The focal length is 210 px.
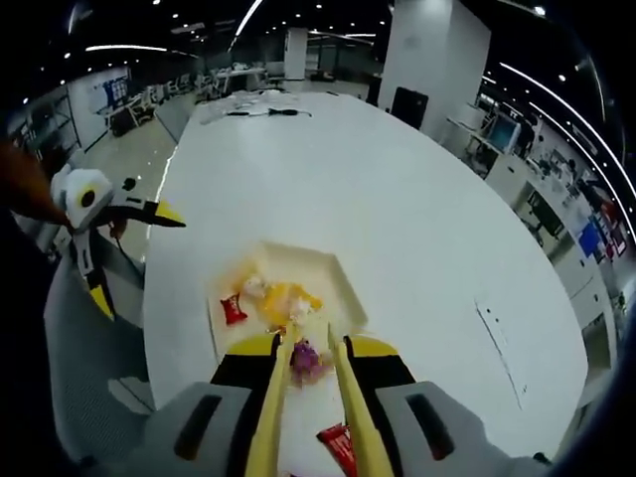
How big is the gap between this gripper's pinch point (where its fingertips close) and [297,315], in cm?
15.0

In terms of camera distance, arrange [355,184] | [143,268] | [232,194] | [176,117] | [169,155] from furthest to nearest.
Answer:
[169,155] > [176,117] > [355,184] > [232,194] > [143,268]

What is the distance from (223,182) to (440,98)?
8.673 ft

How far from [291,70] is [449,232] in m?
6.056

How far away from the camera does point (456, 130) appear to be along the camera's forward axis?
195.5cm

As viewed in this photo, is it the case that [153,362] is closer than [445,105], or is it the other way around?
[153,362]

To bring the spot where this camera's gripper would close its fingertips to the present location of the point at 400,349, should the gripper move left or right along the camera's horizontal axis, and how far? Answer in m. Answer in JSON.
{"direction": "right", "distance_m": 0.118}

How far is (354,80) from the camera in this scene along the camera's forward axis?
448.1cm

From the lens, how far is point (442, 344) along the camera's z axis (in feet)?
0.877

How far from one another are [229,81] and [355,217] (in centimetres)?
527.5

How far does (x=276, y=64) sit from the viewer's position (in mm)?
3926

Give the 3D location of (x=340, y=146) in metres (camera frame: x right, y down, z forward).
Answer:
(0.089, -0.326, 0.652)

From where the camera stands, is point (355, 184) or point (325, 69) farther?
point (325, 69)

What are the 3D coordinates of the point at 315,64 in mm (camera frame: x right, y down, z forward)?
(45, -5028, 4296)

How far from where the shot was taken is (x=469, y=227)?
460mm

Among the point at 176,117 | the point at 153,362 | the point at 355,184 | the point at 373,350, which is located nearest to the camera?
the point at 373,350

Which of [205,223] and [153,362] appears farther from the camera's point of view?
[205,223]

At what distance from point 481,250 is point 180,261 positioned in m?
0.673

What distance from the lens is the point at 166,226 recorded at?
0.781 ft

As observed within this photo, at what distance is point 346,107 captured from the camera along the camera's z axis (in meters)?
1.046

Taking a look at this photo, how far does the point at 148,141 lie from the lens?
9.027ft

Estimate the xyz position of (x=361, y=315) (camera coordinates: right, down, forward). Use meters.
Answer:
(0.064, 0.098, 0.268)

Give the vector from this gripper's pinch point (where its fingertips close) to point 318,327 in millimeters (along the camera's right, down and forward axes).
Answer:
(-5, 62, 150)

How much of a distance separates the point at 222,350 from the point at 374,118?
1.181m

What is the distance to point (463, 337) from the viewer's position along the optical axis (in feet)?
0.895

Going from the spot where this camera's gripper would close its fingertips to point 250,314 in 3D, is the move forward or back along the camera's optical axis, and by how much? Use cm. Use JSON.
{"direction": "forward", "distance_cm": 14.9}

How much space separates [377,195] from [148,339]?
0.562 meters
